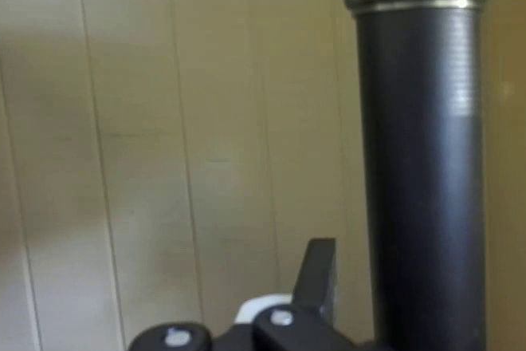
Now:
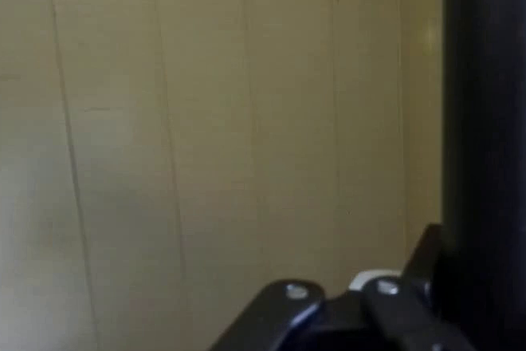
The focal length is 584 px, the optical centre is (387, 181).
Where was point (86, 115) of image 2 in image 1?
[202, 166]
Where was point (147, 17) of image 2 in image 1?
[254, 80]
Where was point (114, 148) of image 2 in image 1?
[224, 194]
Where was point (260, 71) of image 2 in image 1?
[350, 124]
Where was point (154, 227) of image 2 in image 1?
[256, 264]
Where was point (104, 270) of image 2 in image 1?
[214, 301]
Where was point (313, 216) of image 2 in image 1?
hidden
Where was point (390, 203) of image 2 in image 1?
hidden
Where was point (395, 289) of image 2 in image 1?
on the gripper
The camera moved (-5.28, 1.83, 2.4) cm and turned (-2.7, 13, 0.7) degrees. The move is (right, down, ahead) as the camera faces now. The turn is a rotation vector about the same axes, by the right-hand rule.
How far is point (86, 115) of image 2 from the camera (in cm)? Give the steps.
Match in image 1: (202, 166)
Lens distortion: small
With the camera's turn undone = (202, 166) rotated by (2.7, -13, -0.7) degrees = (41, 139)
Shift in x = 41 − 86 = -45 px
Pixels from centre = 41 − 387 = -346 px
Depth = (focal length × move right − pixels from centre × move ahead) / shift = (584 × (-5.28) − (-346) × 2.4) / (-45) = (-3083.52 − (-830.4)) / (-45) = -2253.12 / (-45) = 50.1 cm
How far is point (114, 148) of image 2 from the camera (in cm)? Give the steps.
Match in image 1: (224, 194)
Lens distortion: small
With the camera's turn undone = (224, 194) rotated by (2.7, -13, -0.7) degrees = (69, 169)
Shift in x = 69 − 114 = -45 px
Pixels from centre = 69 − 387 = -318 px
Depth = (focal length × move right − pixels from centre × move ahead) / shift = (584 × (-5.28) − (-318) × 2.4) / (-45) = (-3083.52 − (-763.2)) / (-45) = -2320.32 / (-45) = 51.6 cm
